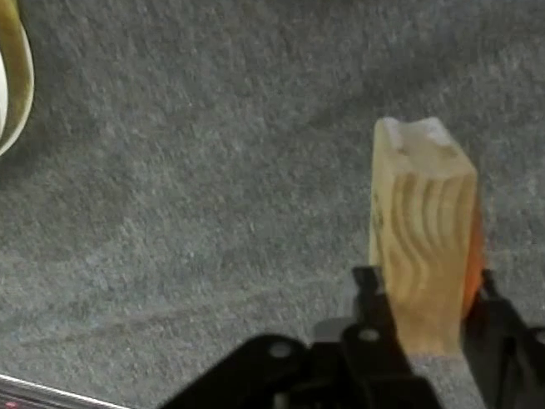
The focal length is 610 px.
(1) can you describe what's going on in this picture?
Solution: a black gripper has its fingers around a pale wooden block with some orange on its right side, over a grey, fabric-like surface. part of a rounded yellowish and white object shows at the top left, and a shiny edge with a bit of red is in the bottom left corner.
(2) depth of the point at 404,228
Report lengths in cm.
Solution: Somewhere near 15.4 centimetres.
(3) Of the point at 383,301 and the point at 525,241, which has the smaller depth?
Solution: The point at 383,301 is closer to the camera.
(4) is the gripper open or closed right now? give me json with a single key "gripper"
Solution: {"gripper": "partly open, with its fingers around an object"}
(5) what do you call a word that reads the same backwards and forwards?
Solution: it's called a palindrome, like "level".
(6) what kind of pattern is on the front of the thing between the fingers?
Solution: wavy wood grain lines
